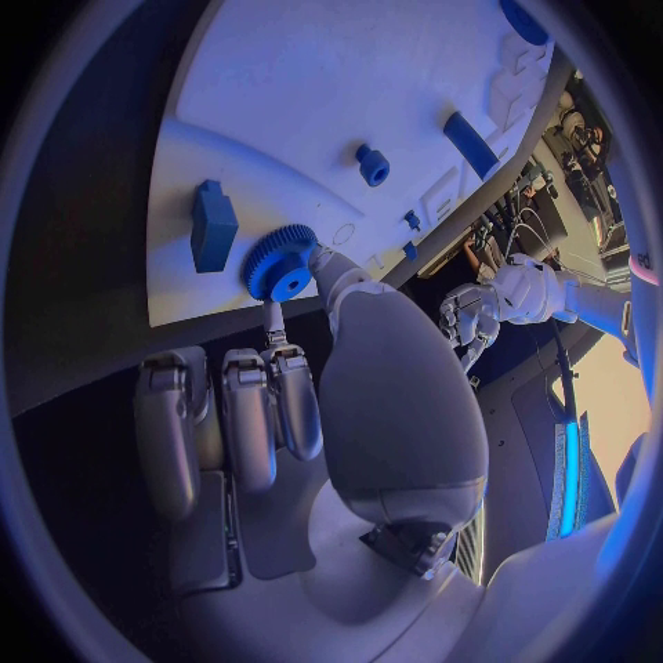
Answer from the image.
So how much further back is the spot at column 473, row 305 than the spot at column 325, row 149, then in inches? Approximately 7.6 inches
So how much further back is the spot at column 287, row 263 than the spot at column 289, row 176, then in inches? Approximately 1.5 inches
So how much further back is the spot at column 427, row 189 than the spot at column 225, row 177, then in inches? Approximately 4.1 inches
